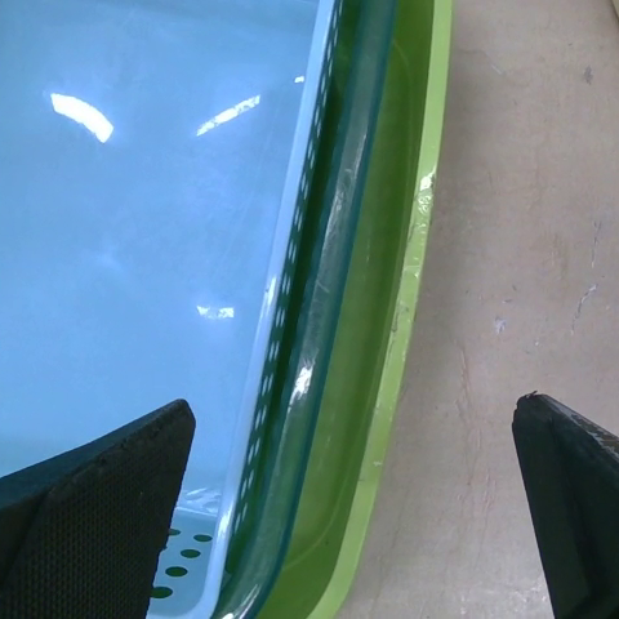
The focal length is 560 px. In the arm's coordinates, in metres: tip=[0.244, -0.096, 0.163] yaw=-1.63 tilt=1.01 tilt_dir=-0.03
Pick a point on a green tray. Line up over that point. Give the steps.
Green tray: at (308, 593)
Where the gripper would land: (376, 411)
Offset right in the picture ≈ -0.026 m
Offset up in the picture ≈ -0.070 m
Picture right, in the arm's axes = (cos(yaw), sin(yaw)) = (cos(-1.63), sin(-1.63)) = (-0.059, -0.998)
Picture up, in the arm's axes = (-sin(yaw), cos(yaw)) = (0.998, -0.059)
Move = offset right × picture right + offset up × picture up = -0.026 × (-0.059, -0.998) + (-0.070) × (0.998, -0.059) = (-0.068, 0.030) m
Goal = tip + move = (0.244, -0.096) + (-0.068, 0.030) = (0.176, -0.066) m
Distance to move = √((-0.068)² + 0.030²) = 0.074 m
Lined up before the move (within 0.02 m)? 0.074 ≥ 0.02, so no
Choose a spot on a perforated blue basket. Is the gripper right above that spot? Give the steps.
Perforated blue basket: at (80, 134)
Where the gripper would land: (376, 411)
Offset right in the picture ≈ -0.153 m
Offset up in the picture ≈ 0.136 m
Picture right, in the arm's axes = (cos(yaw), sin(yaw)) = (cos(-1.63), sin(-1.63)) = (-0.059, -0.998)
Picture up, in the arm's axes = (-sin(yaw), cos(yaw)) = (0.998, -0.059)
Move = offset right × picture right + offset up × picture up = -0.153 × (-0.059, -0.998) + 0.136 × (0.998, -0.059) = (0.145, 0.145) m
Goal = tip + move = (0.244, -0.096) + (0.145, 0.145) = (0.389, 0.049) m
Distance to move = √(0.145² + 0.145²) = 0.205 m
Lined up (within 0.02 m)? 0.205 ≥ 0.02, so no
